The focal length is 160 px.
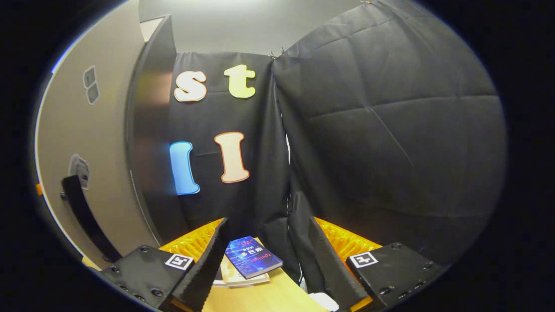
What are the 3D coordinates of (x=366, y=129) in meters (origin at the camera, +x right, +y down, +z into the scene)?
(0.298, -0.096, 0.465)

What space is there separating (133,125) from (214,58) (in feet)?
2.931

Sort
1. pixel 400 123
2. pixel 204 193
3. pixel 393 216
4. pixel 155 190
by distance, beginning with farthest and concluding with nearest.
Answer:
pixel 204 193, pixel 393 216, pixel 400 123, pixel 155 190

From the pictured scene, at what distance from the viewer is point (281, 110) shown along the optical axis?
92.3 centimetres

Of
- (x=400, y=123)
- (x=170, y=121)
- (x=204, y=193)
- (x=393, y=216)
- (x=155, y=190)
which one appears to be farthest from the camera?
(x=204, y=193)

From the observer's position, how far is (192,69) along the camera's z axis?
0.727m

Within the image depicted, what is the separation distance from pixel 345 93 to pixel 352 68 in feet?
0.395

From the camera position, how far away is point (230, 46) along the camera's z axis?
2.827 ft

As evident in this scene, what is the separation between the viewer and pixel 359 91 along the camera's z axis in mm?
460

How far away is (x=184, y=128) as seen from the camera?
726 mm

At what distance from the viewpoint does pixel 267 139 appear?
96.3 cm

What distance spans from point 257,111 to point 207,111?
0.305m

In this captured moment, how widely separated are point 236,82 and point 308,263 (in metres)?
1.376

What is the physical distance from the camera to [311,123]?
0.705 meters

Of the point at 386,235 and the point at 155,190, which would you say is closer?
the point at 155,190

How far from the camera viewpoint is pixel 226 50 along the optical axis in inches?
33.47

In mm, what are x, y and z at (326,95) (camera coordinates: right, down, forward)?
(207, -282, 594)

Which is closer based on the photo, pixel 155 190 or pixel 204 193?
pixel 155 190

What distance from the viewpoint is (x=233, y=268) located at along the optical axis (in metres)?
0.469

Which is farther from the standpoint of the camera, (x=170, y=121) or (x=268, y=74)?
(x=268, y=74)

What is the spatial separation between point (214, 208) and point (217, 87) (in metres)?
0.813

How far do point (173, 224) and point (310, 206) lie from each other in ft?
2.252

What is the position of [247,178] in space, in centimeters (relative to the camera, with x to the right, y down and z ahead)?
(-17.9, 15.5, 93.5)
